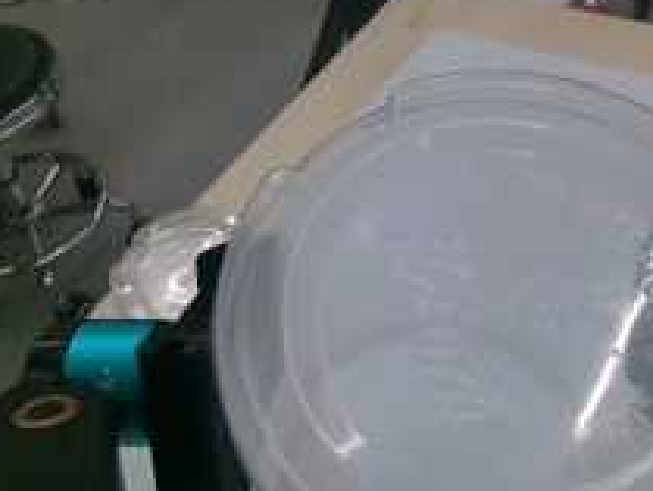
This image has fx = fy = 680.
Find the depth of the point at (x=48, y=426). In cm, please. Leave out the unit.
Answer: 7
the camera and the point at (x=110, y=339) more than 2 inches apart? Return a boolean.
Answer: true
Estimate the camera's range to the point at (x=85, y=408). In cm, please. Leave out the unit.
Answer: 7
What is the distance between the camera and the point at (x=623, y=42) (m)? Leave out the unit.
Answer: 0.60
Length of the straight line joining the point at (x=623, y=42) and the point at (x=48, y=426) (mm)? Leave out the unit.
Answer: 646
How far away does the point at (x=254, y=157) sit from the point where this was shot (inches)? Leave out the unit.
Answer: 22
